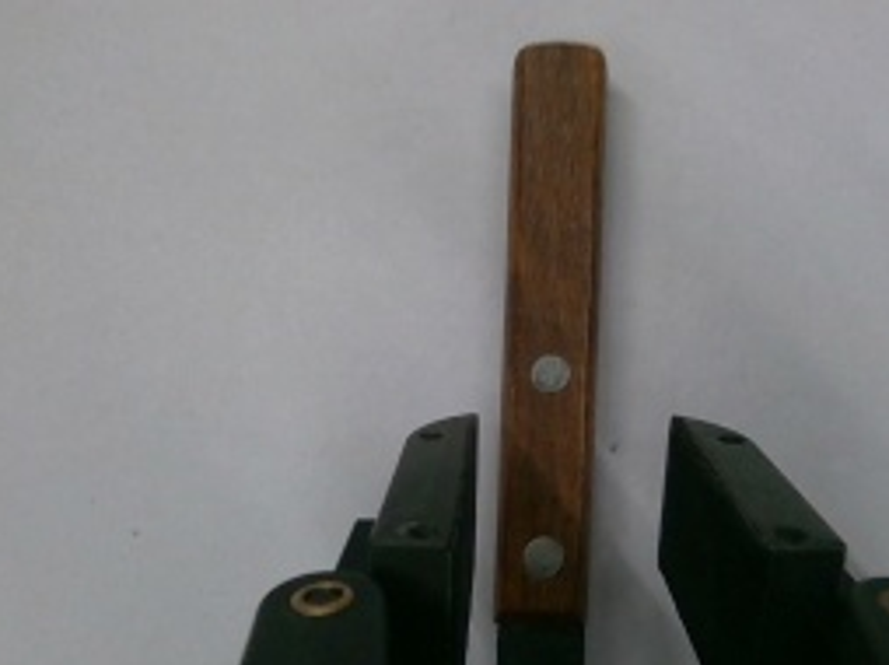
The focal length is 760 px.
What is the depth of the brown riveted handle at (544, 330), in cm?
11.4
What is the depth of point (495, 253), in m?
0.130
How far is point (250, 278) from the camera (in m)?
0.132
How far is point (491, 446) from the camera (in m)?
0.117
